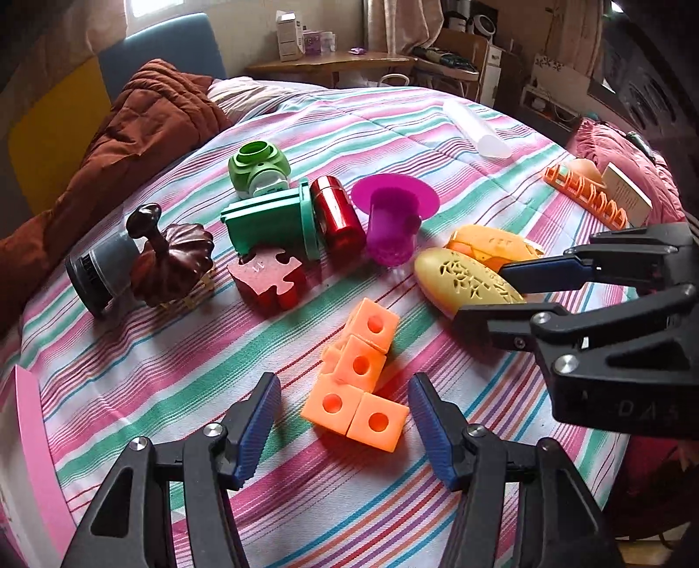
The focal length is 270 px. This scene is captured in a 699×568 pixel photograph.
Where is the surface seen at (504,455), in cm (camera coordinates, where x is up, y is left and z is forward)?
(-4.4, -4.7, 5.9)

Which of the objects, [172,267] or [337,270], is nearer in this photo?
[172,267]

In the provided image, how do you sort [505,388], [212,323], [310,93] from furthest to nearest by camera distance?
[310,93], [212,323], [505,388]

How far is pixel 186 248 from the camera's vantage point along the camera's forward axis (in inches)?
5.39

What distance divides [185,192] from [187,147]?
0.126 metres

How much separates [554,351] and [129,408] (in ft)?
0.668

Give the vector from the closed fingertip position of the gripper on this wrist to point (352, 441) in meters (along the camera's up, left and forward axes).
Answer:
(-0.026, -0.004, -0.022)

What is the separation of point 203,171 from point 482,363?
12.42 inches

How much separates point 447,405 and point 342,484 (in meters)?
0.057

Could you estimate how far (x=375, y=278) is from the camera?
159 millimetres

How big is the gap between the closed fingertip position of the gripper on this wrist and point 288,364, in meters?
0.028

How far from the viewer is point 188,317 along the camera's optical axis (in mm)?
148

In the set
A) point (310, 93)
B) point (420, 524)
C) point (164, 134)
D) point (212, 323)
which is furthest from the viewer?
point (310, 93)

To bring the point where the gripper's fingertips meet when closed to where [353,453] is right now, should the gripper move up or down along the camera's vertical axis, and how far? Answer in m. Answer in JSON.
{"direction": "down", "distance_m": 0.030}

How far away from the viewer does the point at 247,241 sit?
0.523ft

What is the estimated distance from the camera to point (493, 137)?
0.234 meters

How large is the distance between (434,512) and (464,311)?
0.092 m

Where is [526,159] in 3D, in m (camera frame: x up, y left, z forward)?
(0.197, -0.247, 0.260)

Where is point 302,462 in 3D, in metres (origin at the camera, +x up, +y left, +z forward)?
(-0.070, 0.018, 0.104)

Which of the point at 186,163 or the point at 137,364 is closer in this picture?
the point at 137,364

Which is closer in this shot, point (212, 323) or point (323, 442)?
point (323, 442)

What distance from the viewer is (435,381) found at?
0.122 metres

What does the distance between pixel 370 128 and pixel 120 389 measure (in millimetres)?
361

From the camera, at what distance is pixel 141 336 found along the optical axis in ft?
0.458

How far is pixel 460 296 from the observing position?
0.396 feet

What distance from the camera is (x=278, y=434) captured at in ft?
0.365

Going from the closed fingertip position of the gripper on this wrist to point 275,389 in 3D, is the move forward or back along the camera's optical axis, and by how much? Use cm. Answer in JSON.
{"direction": "back", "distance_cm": 1.9}
